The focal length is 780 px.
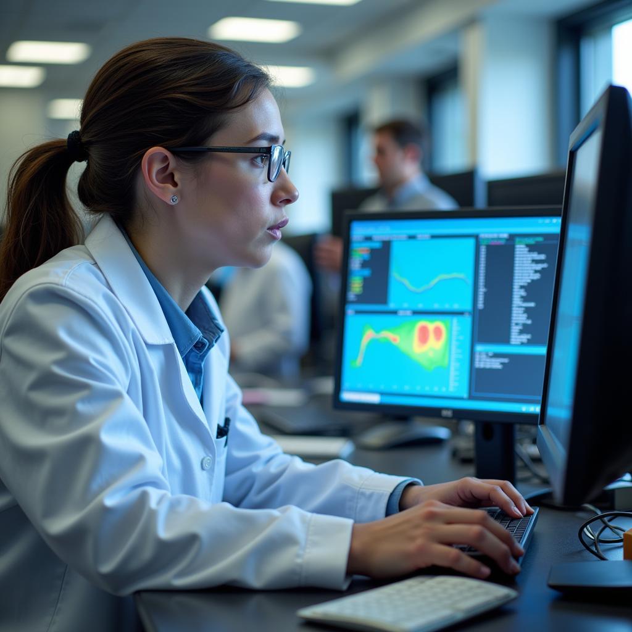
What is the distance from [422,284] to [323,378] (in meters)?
1.73

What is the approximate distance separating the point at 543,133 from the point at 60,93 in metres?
5.57

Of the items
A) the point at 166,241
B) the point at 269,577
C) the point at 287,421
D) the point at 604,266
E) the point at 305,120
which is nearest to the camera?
the point at 604,266

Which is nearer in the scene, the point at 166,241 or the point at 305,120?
the point at 166,241

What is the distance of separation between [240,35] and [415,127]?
121 inches

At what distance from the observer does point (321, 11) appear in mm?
6078

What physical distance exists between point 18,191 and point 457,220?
676 mm

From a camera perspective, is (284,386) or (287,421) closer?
(287,421)

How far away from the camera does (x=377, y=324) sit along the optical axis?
135cm

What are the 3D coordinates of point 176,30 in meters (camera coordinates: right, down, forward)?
(-1.16, -2.36, 6.46)

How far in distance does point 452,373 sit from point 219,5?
5.20 meters

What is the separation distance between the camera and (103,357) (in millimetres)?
881

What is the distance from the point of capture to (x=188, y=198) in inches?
43.3

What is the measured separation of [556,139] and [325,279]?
8.30 ft

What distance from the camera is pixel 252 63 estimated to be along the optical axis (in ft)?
3.84

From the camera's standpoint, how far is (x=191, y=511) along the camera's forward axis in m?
0.82

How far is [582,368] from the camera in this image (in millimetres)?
650

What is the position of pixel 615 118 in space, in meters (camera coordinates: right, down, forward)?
(0.25, -0.17, 0.66)

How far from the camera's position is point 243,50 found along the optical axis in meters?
1.31

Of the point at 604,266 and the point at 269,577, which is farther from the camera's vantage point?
the point at 269,577

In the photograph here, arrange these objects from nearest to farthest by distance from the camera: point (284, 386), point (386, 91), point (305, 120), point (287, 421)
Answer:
1. point (287, 421)
2. point (284, 386)
3. point (386, 91)
4. point (305, 120)

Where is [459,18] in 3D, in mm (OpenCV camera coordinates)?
(1003, -2078, 5453)

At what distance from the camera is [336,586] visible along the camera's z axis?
31.4 inches
